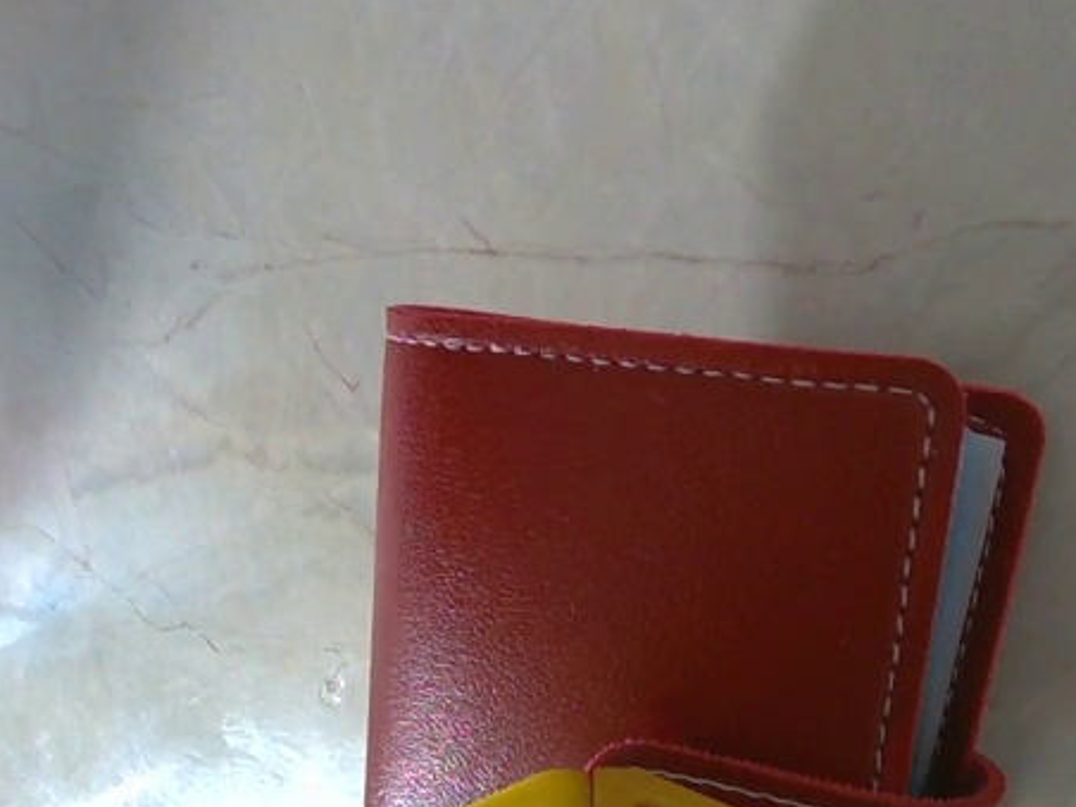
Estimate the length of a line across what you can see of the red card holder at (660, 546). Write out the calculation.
True size ≈ 7.4 cm
Opposite edges: (377, 573), (995, 639)
Size in pixels = sqrt((995 - 377)^2 + (639 - 573)^2) = 622 px
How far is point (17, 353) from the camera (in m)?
0.23
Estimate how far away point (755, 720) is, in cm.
9.8
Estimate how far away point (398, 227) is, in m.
0.16
